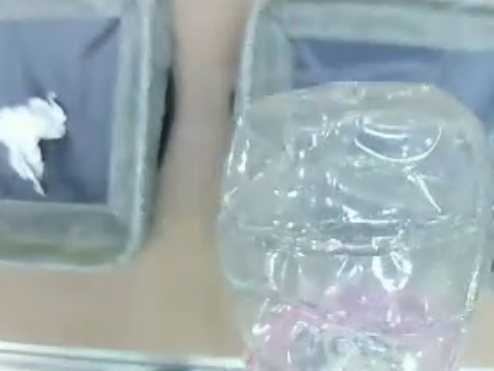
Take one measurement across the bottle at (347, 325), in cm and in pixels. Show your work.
Actual size ≈ 3.4 cm
Endpoints: (240, 325), (468, 325)
Apparent size = 468 − 240 = 228 px
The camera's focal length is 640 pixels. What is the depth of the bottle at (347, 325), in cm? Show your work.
Depth = focal length × actual size ÷ apparent size = 640 × 3.4 ÷ 228 = 9.5 cm
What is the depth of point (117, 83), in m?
0.482
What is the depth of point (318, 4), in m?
0.454
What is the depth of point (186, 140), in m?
0.507
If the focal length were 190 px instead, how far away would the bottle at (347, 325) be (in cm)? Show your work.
Depth = focal length × actual size ÷ apparent size = 190 × 3.4 ÷ 228 = 2.8 cm
